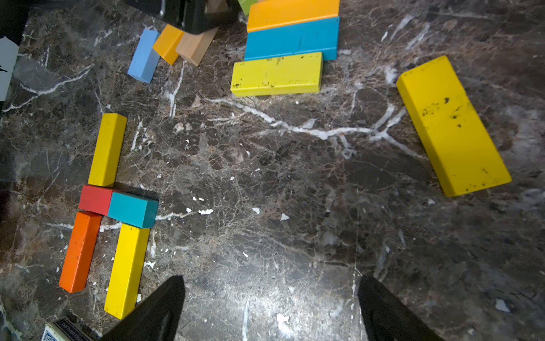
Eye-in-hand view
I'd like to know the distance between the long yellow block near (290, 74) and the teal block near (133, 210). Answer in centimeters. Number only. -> 21.7
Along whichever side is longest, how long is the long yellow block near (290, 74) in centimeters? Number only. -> 8.9
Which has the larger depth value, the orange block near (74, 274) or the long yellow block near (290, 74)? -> orange block
